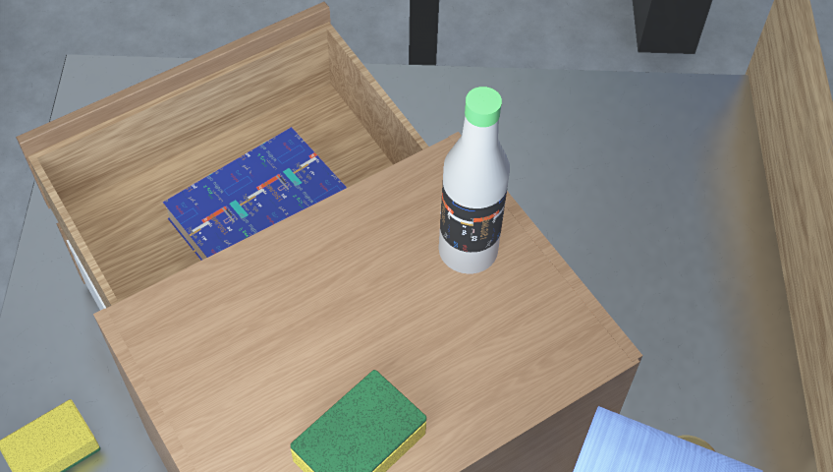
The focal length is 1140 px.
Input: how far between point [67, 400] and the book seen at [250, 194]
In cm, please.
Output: 33 cm
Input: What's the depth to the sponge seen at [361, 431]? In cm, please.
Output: 100 cm
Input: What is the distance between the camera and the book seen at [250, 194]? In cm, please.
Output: 131 cm
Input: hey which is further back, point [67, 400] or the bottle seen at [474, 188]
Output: Point [67, 400]
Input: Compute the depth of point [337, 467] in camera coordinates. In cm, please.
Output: 98 cm
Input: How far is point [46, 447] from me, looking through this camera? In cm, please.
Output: 130 cm
